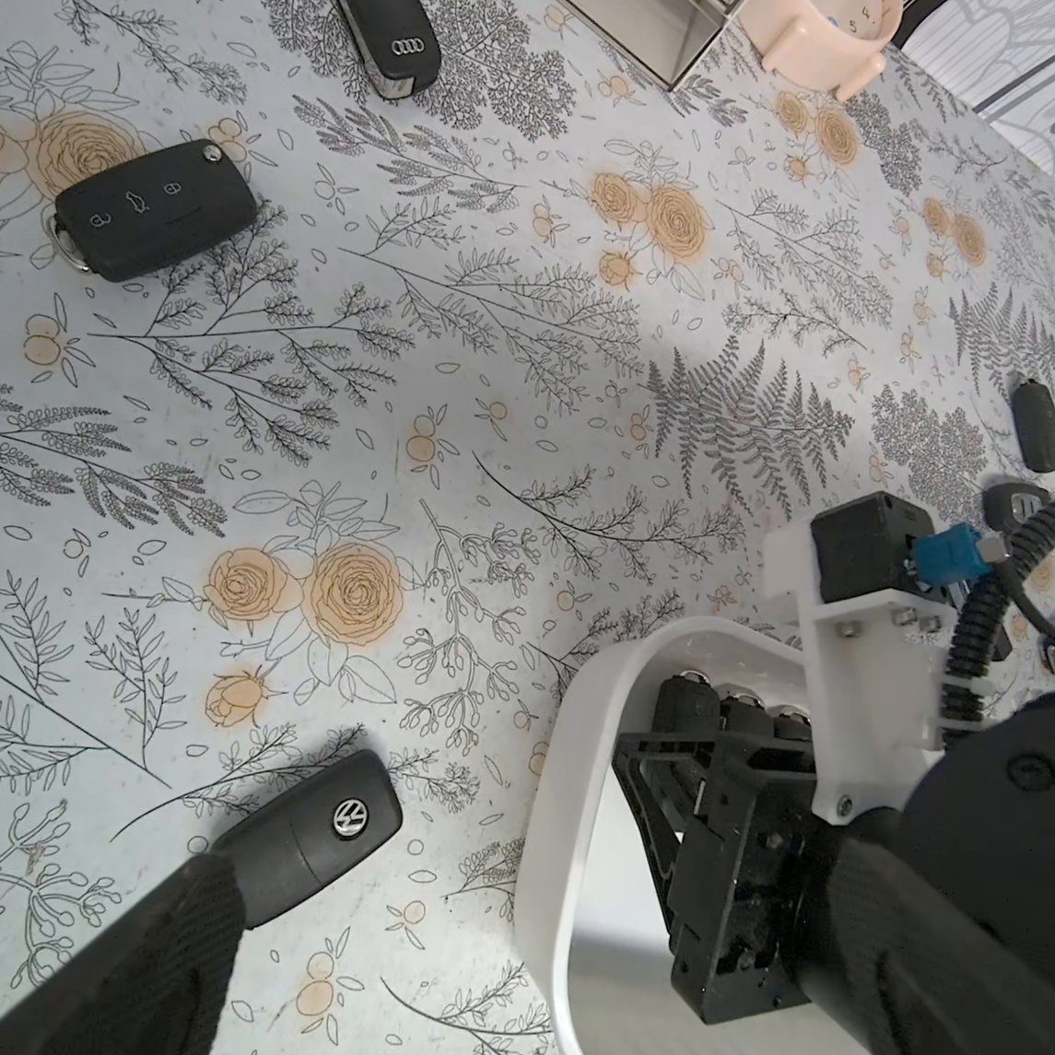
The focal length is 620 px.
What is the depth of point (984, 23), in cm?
48.7
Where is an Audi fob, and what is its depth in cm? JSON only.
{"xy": [378, 3], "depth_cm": 27.4}
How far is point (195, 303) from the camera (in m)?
0.245
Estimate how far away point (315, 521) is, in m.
0.254
